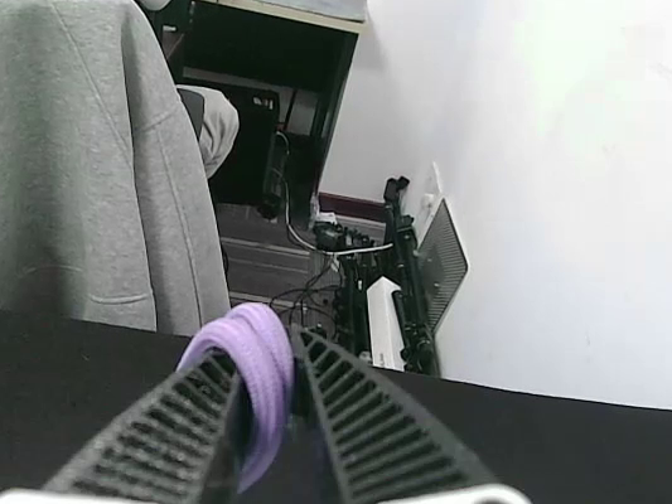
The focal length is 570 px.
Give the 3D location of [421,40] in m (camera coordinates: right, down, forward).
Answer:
(0.249, -0.615, 1.656)

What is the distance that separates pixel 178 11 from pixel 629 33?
110.4 centimetres

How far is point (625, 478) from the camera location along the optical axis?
0.498m

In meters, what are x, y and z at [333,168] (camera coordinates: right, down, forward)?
(-0.008, -0.281, 1.896)

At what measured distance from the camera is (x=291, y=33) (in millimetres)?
1674

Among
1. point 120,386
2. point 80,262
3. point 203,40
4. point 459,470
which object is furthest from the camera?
point 203,40

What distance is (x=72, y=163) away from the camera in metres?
0.579

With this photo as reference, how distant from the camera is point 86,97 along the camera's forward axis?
1.781ft

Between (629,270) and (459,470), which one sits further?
(629,270)

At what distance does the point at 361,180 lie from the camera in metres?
1.923

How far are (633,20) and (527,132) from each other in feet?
0.976

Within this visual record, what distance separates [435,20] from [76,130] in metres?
1.297

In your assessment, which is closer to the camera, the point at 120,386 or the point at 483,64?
the point at 120,386

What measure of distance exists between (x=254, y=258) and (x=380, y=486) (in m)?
1.702

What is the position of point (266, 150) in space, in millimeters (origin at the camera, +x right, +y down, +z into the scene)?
(-205, -300, 1667)

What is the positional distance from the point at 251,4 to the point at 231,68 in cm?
29.9

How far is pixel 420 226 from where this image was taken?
1.663m

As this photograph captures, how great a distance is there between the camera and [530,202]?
1054 millimetres

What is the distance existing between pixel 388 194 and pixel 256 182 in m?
0.453

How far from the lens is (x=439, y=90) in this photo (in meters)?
1.719

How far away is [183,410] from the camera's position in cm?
10.6

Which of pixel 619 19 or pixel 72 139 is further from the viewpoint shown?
pixel 619 19

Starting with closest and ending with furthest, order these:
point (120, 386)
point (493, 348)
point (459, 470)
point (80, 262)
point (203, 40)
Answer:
point (459, 470) → point (120, 386) → point (80, 262) → point (493, 348) → point (203, 40)
